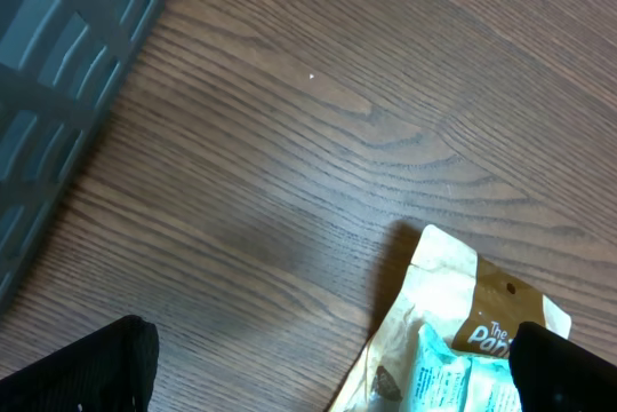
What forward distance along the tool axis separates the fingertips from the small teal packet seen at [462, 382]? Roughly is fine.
roughly 76 millimeters

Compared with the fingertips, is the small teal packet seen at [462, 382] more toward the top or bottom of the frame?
bottom

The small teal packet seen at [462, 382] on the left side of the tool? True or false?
false

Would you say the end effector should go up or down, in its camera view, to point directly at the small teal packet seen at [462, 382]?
down

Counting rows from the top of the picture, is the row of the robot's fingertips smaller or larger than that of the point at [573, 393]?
smaller

